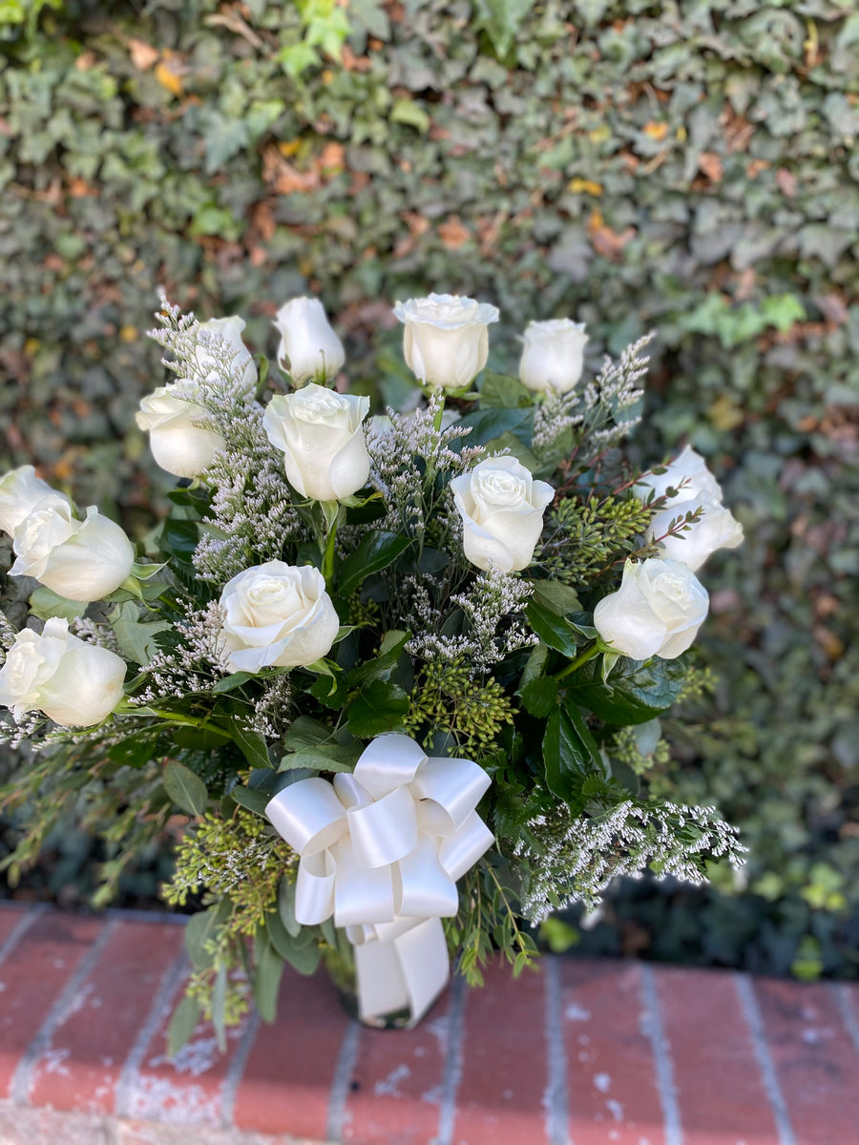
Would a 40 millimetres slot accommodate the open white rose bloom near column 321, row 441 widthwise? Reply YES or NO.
NO.
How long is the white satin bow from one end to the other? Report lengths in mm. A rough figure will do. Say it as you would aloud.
One hundred fifty millimetres.
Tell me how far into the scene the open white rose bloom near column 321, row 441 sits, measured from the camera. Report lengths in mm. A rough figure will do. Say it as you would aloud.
Six hundred one millimetres.
